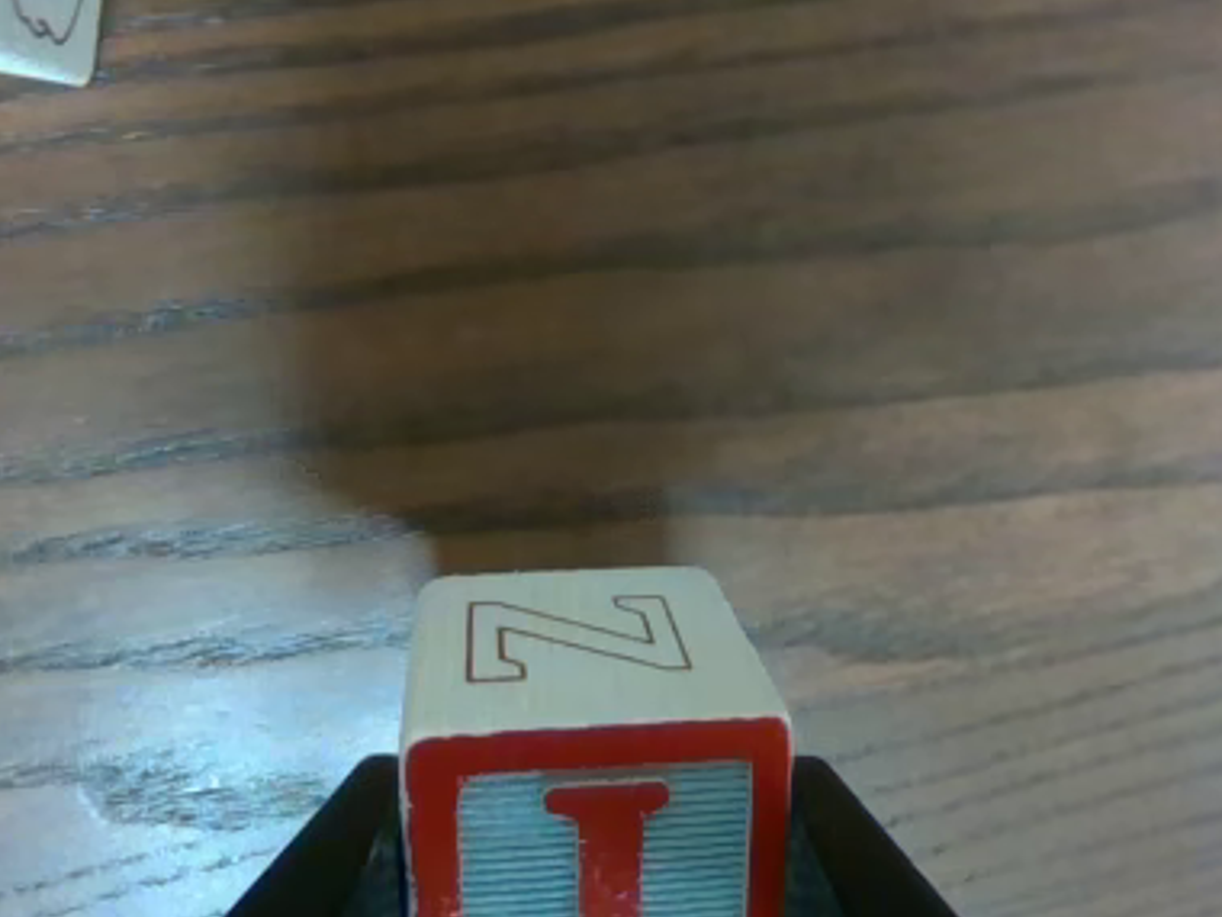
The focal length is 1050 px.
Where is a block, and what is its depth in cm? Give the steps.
Pixel: (596, 735)
Edge pixels: (403, 794), (786, 794)
Apparent size = 786 - 403 = 383 px
Real size: about 2.9 cm
Depth = focal length * real size / apparent size = 1050 * 2.9 / 383 = 8.0 cm
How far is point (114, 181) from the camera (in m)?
0.114
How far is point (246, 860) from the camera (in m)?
0.132
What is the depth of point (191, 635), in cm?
12.5
